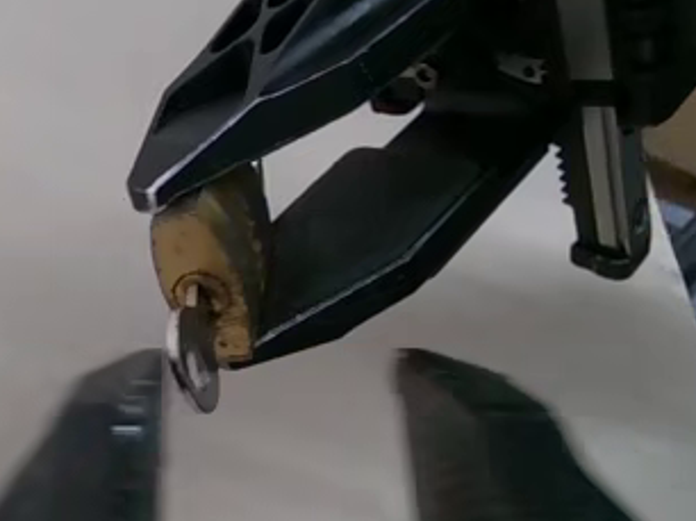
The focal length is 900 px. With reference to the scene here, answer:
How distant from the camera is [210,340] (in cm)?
11.1

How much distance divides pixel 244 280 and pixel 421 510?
0.04 metres

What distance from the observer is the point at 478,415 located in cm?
8.1

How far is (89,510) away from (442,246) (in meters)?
0.08

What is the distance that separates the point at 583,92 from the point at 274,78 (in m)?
0.06

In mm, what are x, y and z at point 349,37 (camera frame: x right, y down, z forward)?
(0, -27, 114)

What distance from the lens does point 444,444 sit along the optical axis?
8.4 cm

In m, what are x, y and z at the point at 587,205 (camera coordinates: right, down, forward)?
(0.042, -0.010, 0.170)

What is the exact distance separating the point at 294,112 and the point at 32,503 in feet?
0.20

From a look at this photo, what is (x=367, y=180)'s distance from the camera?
14.9 centimetres

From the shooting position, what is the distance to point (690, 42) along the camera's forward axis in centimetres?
14.8

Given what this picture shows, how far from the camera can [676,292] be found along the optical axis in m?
0.37

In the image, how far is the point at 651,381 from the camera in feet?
1.03

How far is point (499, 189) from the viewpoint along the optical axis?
152 millimetres

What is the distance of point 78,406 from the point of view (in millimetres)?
78

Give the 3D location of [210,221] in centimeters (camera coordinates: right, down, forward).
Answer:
(-1.6, -0.5, 10.7)

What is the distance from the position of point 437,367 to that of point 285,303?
3.4cm
